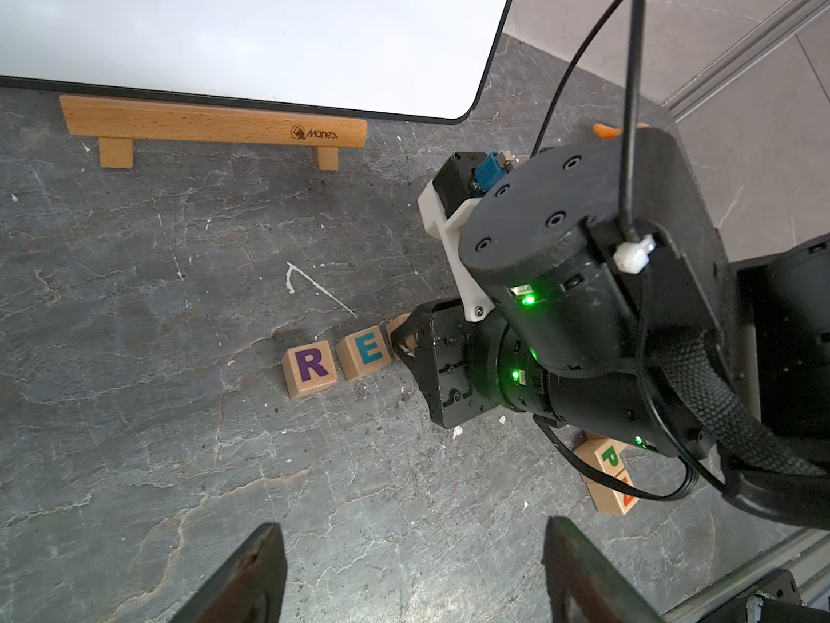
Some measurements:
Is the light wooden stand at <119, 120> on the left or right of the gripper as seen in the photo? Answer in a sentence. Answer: Aligning the TCP with the light wooden stand at <119, 120> requires a shift to the left.
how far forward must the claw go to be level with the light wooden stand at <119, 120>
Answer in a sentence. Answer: The light wooden stand at <119, 120> lies ahead of the gripper tips, along the gripper axis, by 19.7 cm.
